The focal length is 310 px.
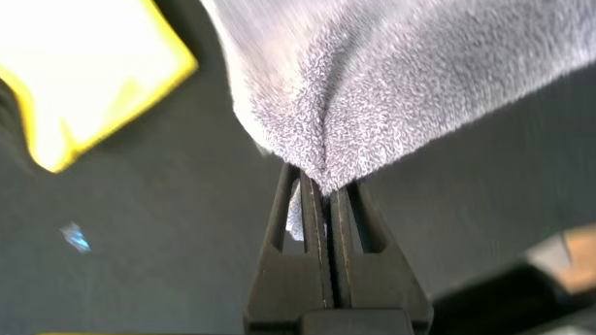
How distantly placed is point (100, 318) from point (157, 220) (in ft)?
0.444

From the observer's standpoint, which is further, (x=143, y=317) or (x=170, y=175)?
(x=143, y=317)

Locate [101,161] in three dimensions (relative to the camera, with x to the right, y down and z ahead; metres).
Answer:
(-0.166, -0.005, 0.258)

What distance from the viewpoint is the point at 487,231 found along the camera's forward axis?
0.263 m

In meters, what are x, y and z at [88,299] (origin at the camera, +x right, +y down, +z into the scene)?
(-0.208, 0.131, 0.303)

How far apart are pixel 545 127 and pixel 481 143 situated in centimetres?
4.5

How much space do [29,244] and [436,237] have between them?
0.371 meters

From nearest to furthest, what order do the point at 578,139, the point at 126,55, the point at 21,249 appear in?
the point at 126,55
the point at 578,139
the point at 21,249

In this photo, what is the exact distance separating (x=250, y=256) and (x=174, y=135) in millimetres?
124

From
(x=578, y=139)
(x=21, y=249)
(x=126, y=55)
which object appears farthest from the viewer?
(x=21, y=249)

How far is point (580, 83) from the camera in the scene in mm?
224

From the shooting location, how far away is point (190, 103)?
0.239 meters

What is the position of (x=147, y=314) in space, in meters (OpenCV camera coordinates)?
(-0.150, 0.146, 0.305)

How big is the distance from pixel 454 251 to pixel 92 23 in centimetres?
31.4

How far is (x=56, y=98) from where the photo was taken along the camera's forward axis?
0.620 feet

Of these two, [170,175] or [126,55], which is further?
[170,175]

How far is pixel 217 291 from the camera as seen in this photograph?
293 millimetres

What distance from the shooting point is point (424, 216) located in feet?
0.855

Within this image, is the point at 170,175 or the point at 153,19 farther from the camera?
the point at 170,175

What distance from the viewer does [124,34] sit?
184mm

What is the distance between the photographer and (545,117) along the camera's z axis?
233mm

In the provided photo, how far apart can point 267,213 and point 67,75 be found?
0.559ft

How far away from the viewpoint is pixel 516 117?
233 millimetres
